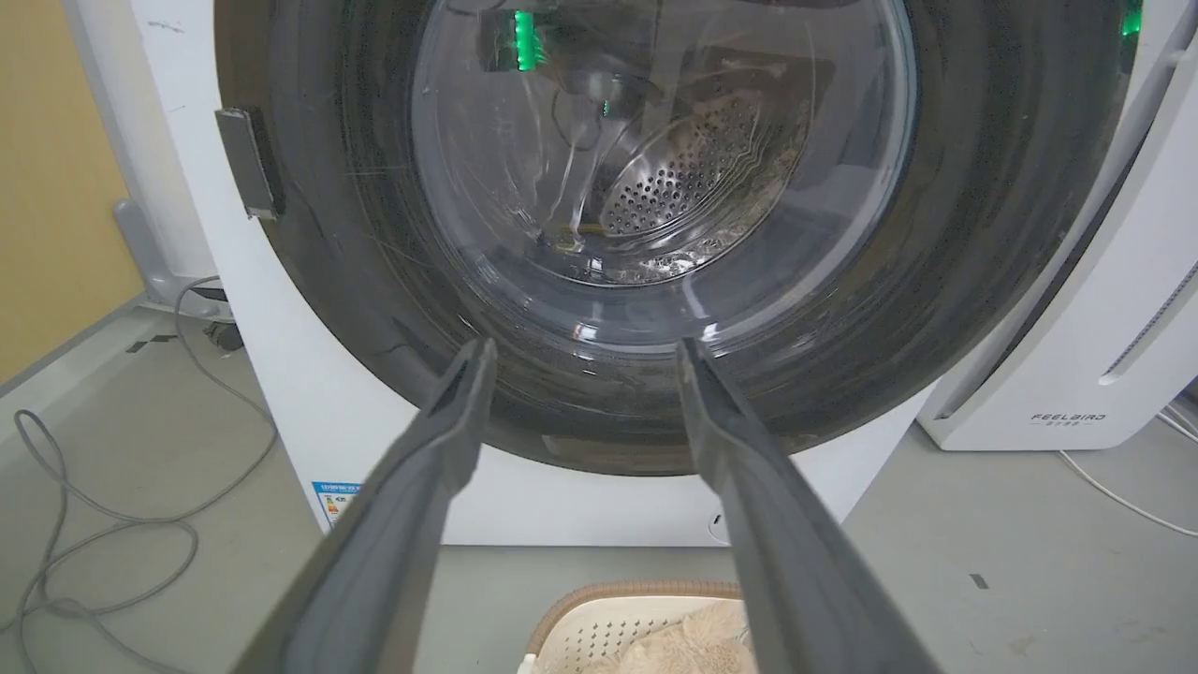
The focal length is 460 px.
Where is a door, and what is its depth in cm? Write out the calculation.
Pixel: (984, 235)
Edges: (267, 237), (1062, 237)
Apparent size = 1062 − 267 = 795 px
Real size ≈ 48.8 cm
Depth = focal length × real size ÷ apparent size = 460 × 48.8 ÷ 795 = 28.2 cm
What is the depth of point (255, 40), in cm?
22.4
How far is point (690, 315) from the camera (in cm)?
38.5
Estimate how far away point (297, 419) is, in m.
0.410
